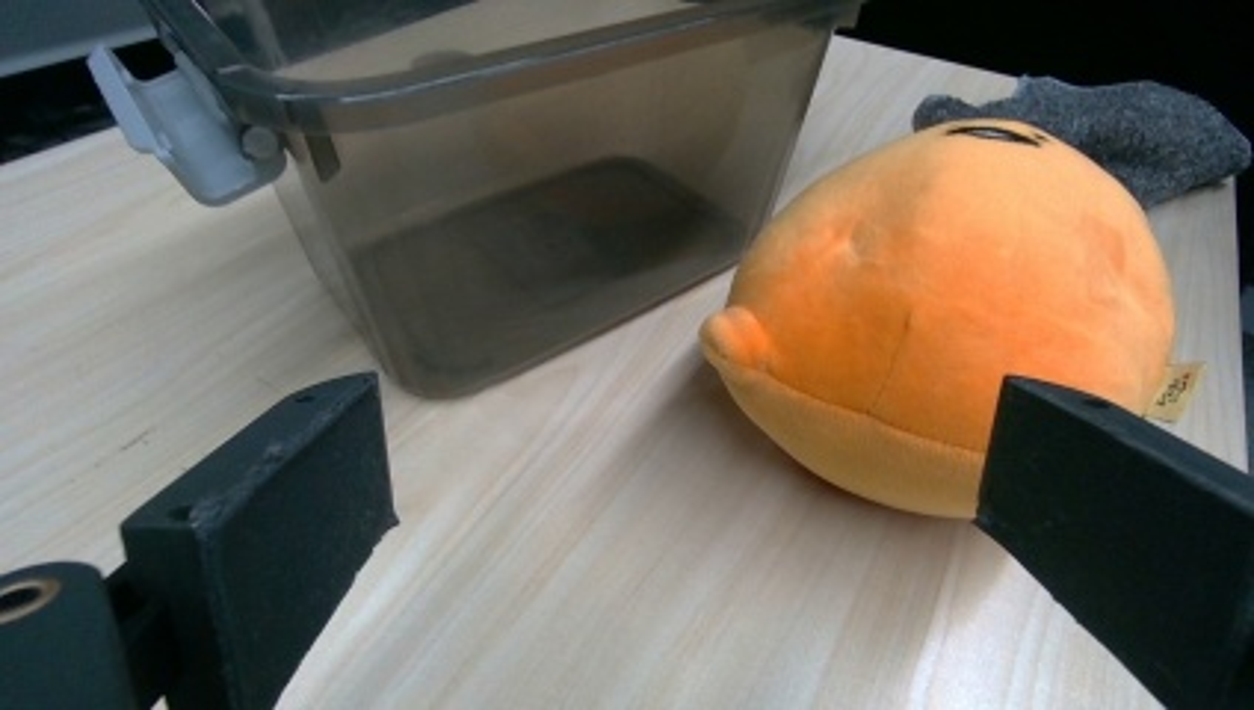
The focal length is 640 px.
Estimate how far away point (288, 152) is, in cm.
17.4
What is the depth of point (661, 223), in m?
0.255
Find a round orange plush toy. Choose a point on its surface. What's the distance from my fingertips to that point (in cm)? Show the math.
Where the fingertips would meet: at (685, 392), depth ≈ 11.2 cm
Round orange plush toy: at (956, 270), depth ≈ 16.1 cm
Ahead = object depth - fingertip depth = 16.1 - 11.2 = 4.9 cm
Right of the fingertips ≈ 7.3 cm
Down from the fingertips ≈ -2.8 cm
Total distance = √(ahead² + right² + down²) = √(4.9² + 7.3² + (-2.8)²) = 9.2 cm
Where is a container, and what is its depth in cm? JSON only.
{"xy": [536, 143], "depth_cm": 19.3}
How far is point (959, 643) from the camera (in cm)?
18.7
